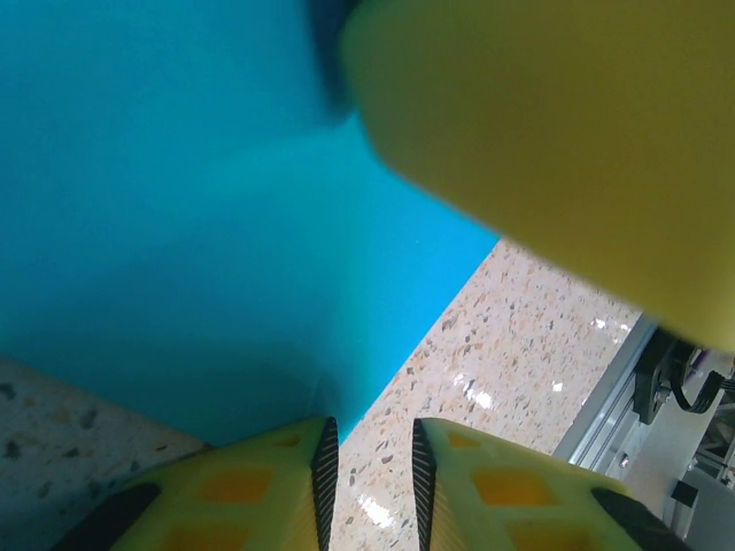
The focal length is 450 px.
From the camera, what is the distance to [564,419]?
0.203m

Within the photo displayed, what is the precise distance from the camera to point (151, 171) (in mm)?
57

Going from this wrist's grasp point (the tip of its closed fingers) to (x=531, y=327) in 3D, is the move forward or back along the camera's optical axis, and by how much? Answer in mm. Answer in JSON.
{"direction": "forward", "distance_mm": 56}

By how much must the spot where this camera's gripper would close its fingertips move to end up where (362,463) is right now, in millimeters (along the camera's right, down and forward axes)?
(-2, 11, 13)

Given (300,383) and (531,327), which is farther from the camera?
(531,327)

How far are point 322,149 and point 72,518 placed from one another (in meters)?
0.066

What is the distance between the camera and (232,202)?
6.6cm

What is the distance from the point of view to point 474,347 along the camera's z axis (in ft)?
0.419

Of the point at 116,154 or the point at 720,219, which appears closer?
the point at 720,219

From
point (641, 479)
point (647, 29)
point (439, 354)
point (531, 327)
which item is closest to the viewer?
point (647, 29)

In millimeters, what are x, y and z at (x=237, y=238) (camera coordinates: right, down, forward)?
(-20, -6, 68)

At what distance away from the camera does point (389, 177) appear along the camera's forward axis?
8.6cm

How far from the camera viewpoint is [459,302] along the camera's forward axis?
11.5 cm

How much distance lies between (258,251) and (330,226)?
0.014 metres

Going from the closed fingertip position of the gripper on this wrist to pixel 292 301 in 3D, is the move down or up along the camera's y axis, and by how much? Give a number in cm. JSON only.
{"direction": "up", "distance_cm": 3.0}

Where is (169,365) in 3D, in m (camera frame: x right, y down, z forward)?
(-0.029, 0.013, 0.066)

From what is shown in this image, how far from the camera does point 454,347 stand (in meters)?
0.120

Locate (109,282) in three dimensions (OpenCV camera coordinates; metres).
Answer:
(-0.033, 0.001, 0.058)

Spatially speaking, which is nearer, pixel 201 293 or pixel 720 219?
pixel 720 219

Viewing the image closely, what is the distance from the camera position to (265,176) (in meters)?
0.068

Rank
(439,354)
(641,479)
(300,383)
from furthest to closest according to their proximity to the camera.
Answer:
1. (641,479)
2. (439,354)
3. (300,383)

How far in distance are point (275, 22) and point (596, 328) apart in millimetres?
186

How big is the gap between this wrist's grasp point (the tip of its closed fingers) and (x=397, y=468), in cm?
3.1

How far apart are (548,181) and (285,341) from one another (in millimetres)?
58

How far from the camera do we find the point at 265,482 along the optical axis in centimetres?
6.5

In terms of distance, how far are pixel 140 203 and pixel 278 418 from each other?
0.047 metres
